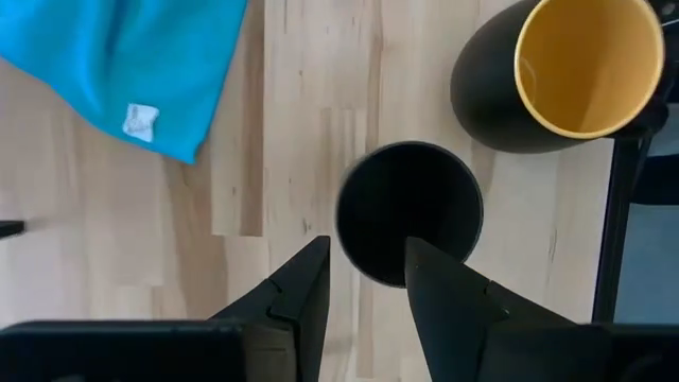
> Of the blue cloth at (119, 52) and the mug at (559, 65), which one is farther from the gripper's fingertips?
The blue cloth
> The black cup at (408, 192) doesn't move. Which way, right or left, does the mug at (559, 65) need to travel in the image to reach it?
Left
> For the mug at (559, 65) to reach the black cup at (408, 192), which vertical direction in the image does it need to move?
Down
